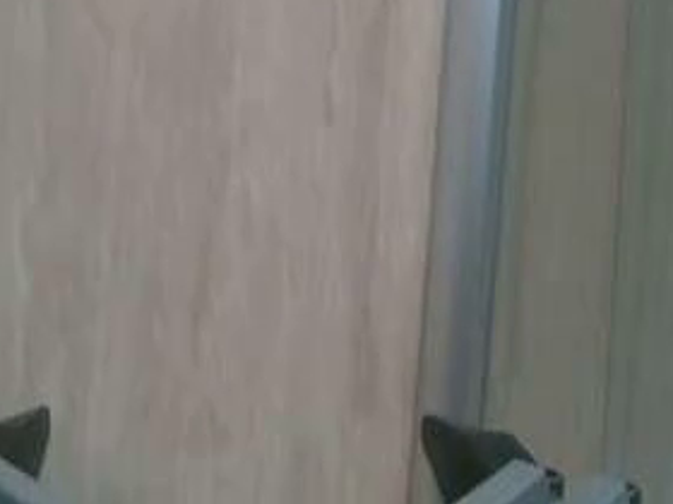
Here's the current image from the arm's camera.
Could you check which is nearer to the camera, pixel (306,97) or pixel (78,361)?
pixel (78,361)

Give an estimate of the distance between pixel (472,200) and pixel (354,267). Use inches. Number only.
4.2

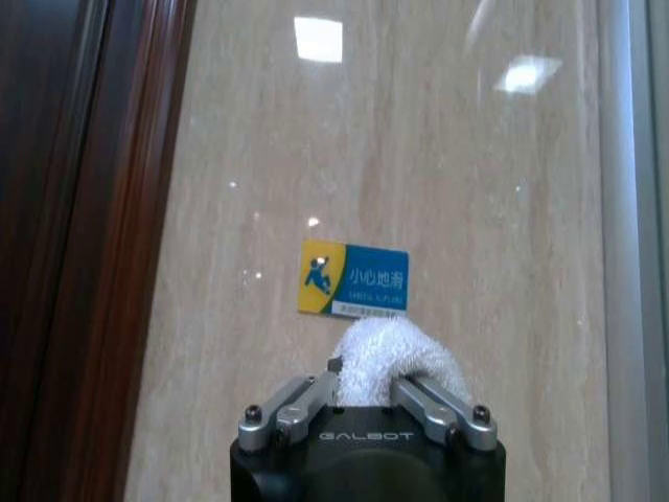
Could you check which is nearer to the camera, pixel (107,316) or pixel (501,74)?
pixel (107,316)

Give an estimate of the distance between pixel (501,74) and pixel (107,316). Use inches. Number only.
18.7

